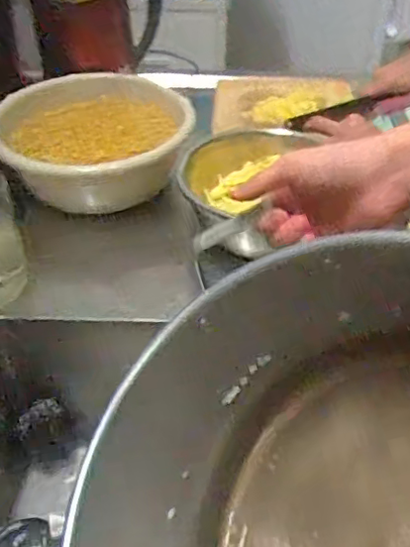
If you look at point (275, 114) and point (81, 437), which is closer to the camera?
point (81, 437)

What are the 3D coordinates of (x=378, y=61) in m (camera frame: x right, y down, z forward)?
(0.658, -0.801, 2.165)

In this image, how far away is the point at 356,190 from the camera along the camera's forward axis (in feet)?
1.366

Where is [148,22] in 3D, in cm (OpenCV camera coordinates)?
(-11.6, -51.2, 118.2)

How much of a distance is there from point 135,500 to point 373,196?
0.343 meters

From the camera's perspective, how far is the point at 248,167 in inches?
31.45

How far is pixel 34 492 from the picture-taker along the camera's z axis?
2.441 ft

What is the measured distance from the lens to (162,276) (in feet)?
2.334

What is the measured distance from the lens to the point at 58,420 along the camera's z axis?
0.753 meters

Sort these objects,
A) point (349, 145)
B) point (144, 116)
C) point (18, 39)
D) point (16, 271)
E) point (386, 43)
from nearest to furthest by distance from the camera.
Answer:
point (349, 145)
point (16, 271)
point (144, 116)
point (18, 39)
point (386, 43)

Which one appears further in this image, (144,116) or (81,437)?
(144,116)

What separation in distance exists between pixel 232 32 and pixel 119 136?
98.3 cm

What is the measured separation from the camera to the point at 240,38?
169.9 centimetres

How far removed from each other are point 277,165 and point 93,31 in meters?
0.858

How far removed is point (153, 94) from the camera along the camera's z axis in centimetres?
86.7

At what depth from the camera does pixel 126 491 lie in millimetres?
542

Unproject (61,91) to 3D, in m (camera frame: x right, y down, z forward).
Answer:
(-0.210, -0.267, 0.860)

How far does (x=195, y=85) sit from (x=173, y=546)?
822mm

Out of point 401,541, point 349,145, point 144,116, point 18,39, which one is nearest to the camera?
point 349,145

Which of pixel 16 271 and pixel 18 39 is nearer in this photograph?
pixel 16 271

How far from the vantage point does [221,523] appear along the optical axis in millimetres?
534

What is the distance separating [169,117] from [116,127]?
3.08 inches

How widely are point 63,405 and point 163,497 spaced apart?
10.07 inches
